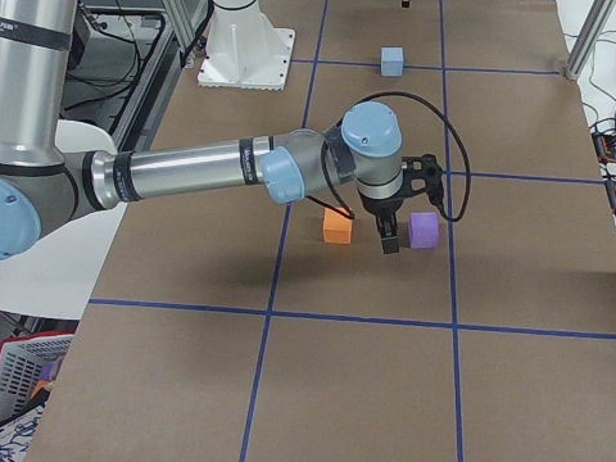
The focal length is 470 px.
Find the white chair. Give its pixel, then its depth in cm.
(54, 275), 148.1 cm
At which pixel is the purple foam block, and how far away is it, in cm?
(424, 226), 107.3 cm
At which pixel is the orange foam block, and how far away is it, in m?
(336, 227), 1.070 m
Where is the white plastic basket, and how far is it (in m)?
(13, 374), 1.609 m
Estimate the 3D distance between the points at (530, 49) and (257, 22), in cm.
85.4
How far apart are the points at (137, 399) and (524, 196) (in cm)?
96.6
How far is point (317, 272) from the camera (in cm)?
107.1
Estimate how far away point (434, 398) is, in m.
0.924
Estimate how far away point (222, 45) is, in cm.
142.8
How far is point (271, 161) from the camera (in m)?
0.628
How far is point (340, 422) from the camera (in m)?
0.896
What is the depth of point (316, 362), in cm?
95.9
